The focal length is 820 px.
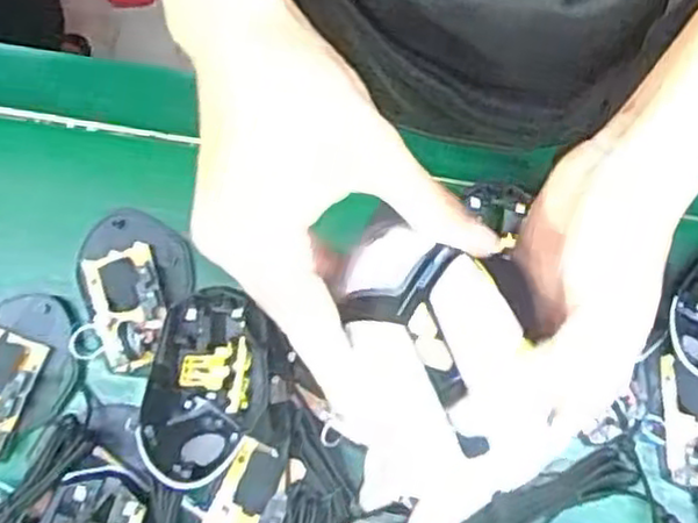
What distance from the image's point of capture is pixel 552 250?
1.099 feet

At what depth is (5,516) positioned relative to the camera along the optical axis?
540 mm

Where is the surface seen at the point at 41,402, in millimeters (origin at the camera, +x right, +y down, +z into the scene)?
(-194, 87, 575)

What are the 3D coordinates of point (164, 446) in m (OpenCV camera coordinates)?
(-0.106, 0.108, 0.523)

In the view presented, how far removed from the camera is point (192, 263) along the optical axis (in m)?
0.579

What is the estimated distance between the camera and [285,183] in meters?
0.303

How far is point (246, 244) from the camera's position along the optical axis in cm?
30.4

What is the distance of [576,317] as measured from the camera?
281mm

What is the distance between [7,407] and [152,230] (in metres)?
0.140

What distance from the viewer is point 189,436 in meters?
0.529

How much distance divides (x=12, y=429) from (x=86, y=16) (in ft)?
3.059

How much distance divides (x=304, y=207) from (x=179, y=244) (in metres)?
0.299

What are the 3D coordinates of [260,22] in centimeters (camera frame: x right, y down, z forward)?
(-3.2, -9.0, 30.5)

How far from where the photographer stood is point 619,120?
0.317 meters

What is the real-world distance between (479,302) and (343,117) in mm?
86

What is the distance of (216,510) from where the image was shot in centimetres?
53.5
